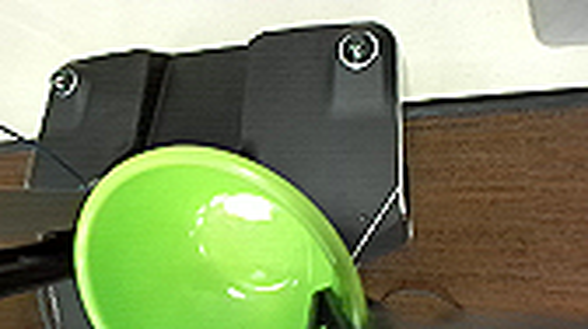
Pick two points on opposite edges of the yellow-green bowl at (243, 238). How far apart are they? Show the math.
True size ≈ 11.7 cm
Opposite edges: (75, 238), (341, 238)
Apparent size = 341 − 75 = 266 px
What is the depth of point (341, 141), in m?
0.437
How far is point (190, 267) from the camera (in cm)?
16.5
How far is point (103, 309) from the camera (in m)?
0.141
